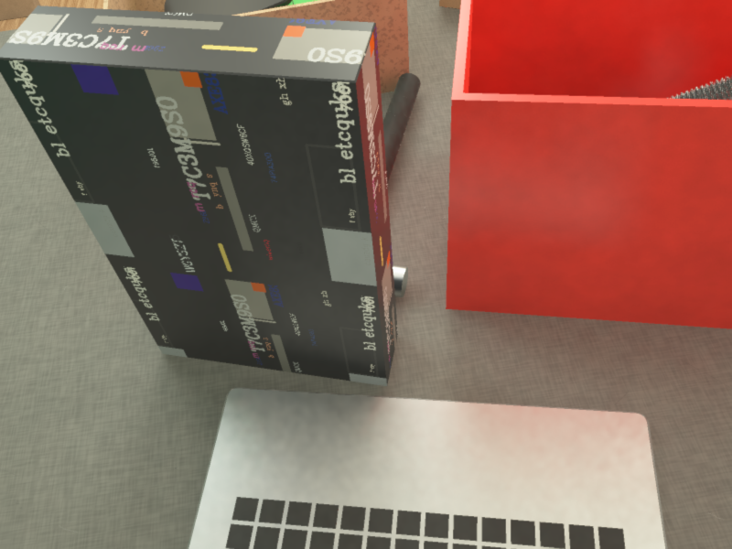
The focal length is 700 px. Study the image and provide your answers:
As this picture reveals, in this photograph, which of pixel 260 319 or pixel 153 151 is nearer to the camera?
pixel 153 151

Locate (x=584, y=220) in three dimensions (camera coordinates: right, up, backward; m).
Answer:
(0.152, 0.038, -0.489)

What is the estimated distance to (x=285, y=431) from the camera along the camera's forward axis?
1.721 ft

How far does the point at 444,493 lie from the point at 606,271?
20.4cm

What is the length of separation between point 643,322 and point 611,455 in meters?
0.130

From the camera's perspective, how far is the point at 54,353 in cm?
59.8

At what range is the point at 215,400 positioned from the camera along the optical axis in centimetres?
55.9

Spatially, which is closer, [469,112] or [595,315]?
[469,112]

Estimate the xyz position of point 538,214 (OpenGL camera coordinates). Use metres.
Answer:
(0.121, 0.042, -0.491)

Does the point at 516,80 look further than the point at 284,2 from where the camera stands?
No

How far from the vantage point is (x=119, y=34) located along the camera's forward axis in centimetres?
36.5

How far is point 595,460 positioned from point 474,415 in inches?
3.51

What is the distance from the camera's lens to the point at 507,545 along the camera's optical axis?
46.2 centimetres

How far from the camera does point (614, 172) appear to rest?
1.479ft

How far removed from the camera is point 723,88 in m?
0.521

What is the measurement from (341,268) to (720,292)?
0.973 ft

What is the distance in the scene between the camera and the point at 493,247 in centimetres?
52.5

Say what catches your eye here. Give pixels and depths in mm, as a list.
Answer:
- box [225, 177]: 397 mm
